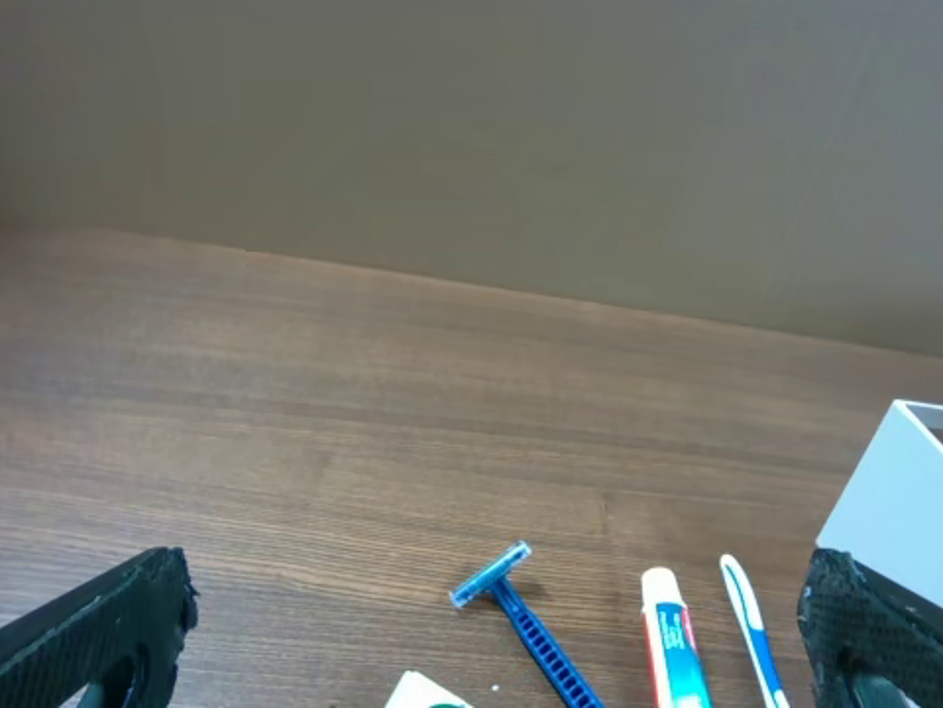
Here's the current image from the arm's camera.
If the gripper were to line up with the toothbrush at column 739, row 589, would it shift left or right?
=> right
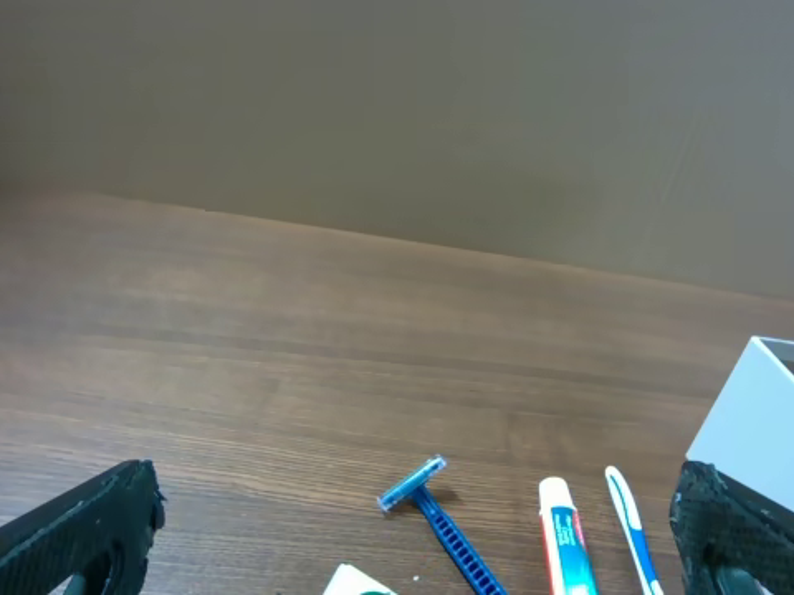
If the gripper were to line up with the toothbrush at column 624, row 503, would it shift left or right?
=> right
